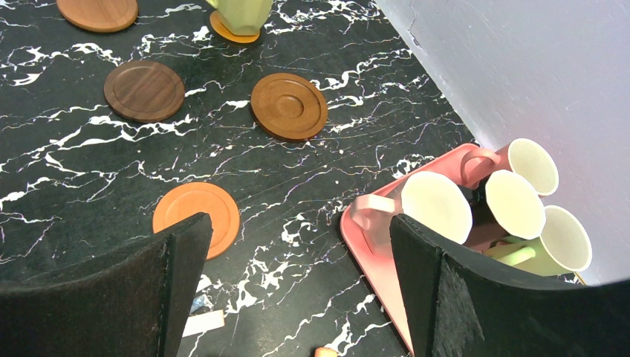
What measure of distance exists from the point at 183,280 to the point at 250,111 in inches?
13.59

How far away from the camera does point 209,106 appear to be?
418 mm

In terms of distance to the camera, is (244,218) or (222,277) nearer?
(222,277)

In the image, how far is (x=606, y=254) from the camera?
0.48 metres

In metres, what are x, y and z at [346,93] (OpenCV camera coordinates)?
(0.048, -0.138, 0.504)

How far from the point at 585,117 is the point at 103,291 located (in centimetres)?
57.4

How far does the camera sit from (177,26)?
0.45 metres

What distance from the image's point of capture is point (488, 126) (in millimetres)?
555

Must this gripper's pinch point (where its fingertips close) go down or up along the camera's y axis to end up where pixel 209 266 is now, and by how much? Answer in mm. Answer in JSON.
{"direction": "down", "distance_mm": 73}

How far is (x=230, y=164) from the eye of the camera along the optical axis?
0.40 m

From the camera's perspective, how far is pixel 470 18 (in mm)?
517

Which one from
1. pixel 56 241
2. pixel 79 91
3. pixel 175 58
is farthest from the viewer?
pixel 175 58

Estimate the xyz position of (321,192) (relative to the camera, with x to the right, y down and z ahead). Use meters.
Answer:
(0.007, 0.014, 0.420)

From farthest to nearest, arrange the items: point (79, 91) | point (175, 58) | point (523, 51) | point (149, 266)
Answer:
point (523, 51) → point (175, 58) → point (79, 91) → point (149, 266)

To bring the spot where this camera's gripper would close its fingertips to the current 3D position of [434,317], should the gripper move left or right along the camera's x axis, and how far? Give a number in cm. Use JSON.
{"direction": "right", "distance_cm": 4.4}

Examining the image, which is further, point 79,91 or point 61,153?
point 79,91

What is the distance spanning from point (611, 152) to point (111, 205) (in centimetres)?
62.9

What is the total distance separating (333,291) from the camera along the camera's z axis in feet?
1.23

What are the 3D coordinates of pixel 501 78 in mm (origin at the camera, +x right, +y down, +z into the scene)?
(298, -166, 512)

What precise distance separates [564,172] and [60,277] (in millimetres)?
606

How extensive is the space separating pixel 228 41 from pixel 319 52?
5.66 inches

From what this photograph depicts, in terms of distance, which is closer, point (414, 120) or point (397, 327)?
point (397, 327)

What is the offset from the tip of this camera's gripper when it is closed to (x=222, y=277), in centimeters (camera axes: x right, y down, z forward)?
(-9.1, 8.4, 19.3)

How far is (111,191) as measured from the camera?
0.34m

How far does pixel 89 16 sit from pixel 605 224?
0.77m

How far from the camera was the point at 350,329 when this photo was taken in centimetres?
36.3

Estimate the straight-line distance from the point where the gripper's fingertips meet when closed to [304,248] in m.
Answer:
0.24
